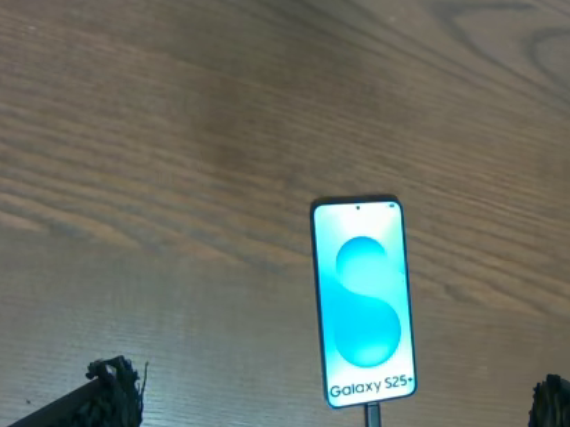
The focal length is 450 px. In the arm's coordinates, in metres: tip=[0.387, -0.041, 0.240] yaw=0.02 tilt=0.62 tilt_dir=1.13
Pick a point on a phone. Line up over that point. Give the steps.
Phone: pixel (357, 223)
Spot straight below the gripper: (232, 318)
Offset right in the image ~ 0.094 m
Offset up in the image ~ 0.074 m
Image right, in the arm's axes = (cos(yaw), sin(yaw)) = (cos(0.02), sin(0.02)) = (1.000, 0.020)
Image up, in the arm's axes = (-sin(yaw), cos(yaw)) = (-0.020, 1.000)
Move = offset right * image right + offset up * image up = 0.094 * (1.000, 0.020) + 0.074 * (-0.020, 1.000) = (0.093, 0.076) m
Target = tip + move = (0.387, -0.041) + (0.093, 0.076) = (0.480, 0.035) m
Length of the move = sqrt(0.093**2 + 0.076**2) = 0.120 m
Lined up already (within 0.02 m)? 0.120 >= 0.02, so no
